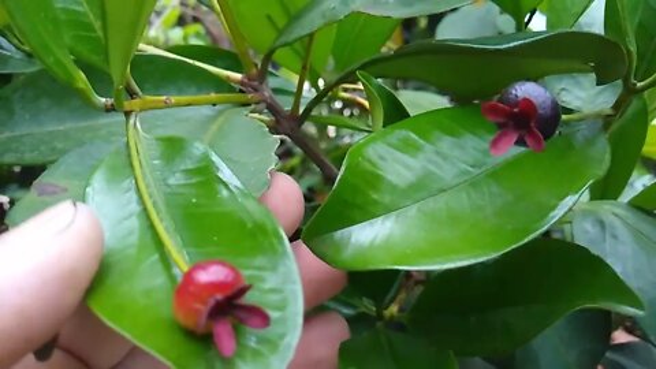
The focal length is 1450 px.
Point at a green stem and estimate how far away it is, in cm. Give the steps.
Position in the image: (146, 196)
Opposite edges: (127, 115), (183, 272)
Size in the image = sqrt((183 - 127)^2 + (272 - 115)^2) = 167 px
Physical size: about 4.3 cm
Depth = focal length * physical size / size in the image = 1450 * 4.3 / 167 = 37.3 cm
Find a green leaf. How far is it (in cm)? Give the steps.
Position in the image: (448, 194)
Opposite edges: (306, 227), (604, 159)
Size in the image = sqrt((604 - 306)^2 + (227 - 159)^2) = 306 px
Physical size: about 8.0 cm
Depth = focal length * physical size / size in the image = 1450 * 8.0 / 306 = 37.9 cm
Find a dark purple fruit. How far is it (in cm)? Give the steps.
Position in the image: (522, 116)
Opposite edges: (489, 146), (555, 99)
Size in the image = sqrt((555 - 489)^2 + (146 - 99)^2) = 81 px
Physical size: about 2.1 cm
Depth = focal length * physical size / size in the image = 1450 * 2.1 / 81 = 37.6 cm
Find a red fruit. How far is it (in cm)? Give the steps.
Position in the image: (216, 304)
Opposite edges: (186, 272), (256, 328)
Size in the image = sqrt((256 - 186)^2 + (328 - 272)^2) = 90 px
Physical size: about 2.0 cm
Depth = focal length * physical size / size in the image = 1450 * 2.0 / 90 = 32.2 cm
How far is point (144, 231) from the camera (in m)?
0.35
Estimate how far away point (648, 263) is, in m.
0.42
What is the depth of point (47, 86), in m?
0.44
